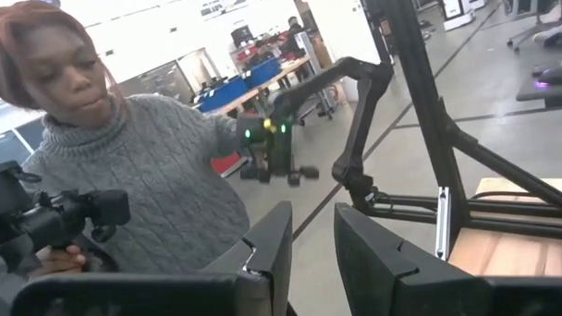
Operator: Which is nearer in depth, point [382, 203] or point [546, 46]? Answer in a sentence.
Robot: It's point [382, 203].
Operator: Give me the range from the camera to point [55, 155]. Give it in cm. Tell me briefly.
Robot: Roughly 51.4cm.
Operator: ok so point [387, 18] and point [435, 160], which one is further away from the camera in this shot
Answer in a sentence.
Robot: Point [435, 160] is deeper.
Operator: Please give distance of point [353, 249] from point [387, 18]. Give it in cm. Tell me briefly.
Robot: approx 51.3cm
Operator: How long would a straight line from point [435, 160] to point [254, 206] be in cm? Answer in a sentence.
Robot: I'd say 262.8cm.
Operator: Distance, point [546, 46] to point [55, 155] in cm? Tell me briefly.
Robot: ~149.6cm
